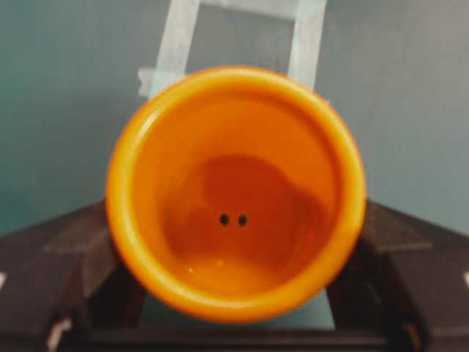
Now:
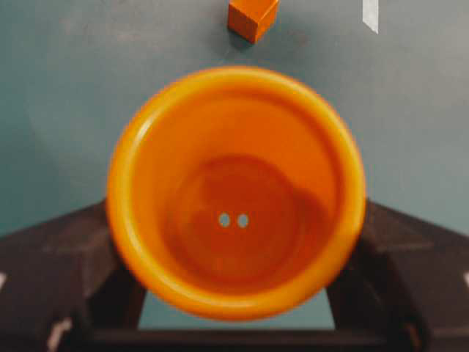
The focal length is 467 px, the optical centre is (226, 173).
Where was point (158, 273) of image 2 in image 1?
moved
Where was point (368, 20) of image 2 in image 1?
out of view
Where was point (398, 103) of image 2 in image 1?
out of view
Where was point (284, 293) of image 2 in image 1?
moved
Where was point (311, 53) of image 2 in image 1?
out of view
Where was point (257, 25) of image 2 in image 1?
out of view
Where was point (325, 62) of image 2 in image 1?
out of view
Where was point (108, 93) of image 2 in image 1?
out of view
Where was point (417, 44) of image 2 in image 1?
out of view
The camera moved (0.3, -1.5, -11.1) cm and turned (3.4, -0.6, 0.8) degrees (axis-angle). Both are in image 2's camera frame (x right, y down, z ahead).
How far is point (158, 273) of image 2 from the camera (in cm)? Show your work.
Match in image 1: it moved, so can't triangulate
Depth by eye ≈ 9.7 cm
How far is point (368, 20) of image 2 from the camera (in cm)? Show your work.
Match in image 1: out of view, so can't triangulate
Depth by eye ≈ 34.3 cm
